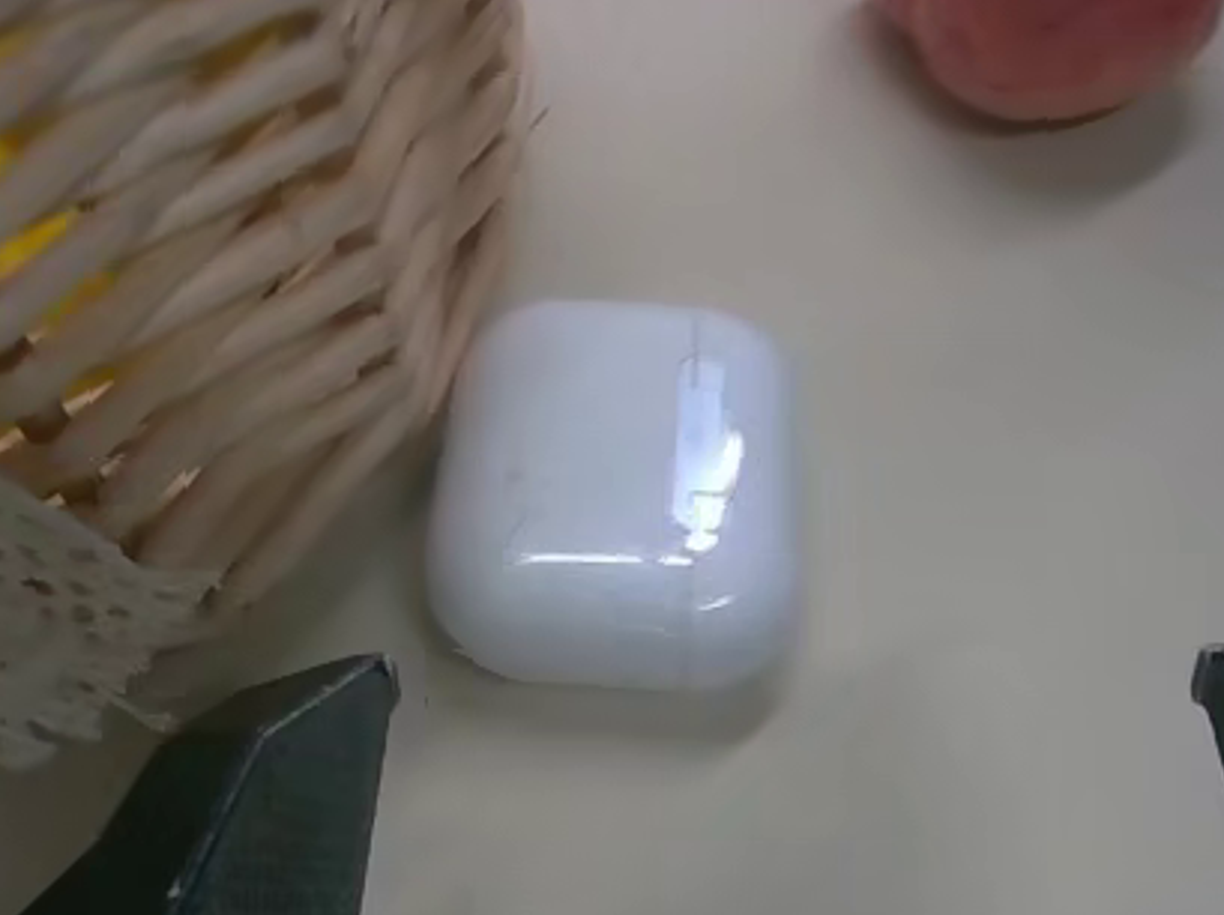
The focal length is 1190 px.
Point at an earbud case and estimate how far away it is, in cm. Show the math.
Location: (614, 497)
Edge pixels: (435, 497), (797, 497)
Size in the image = 797 - 435 = 362 px
True size ≈ 4.6 cm
Depth = focal length · true size / size in the image = 1190 · 4.6 / 362 = 15.1 cm
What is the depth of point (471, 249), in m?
0.164
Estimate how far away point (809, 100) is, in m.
0.218
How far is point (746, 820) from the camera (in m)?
0.147
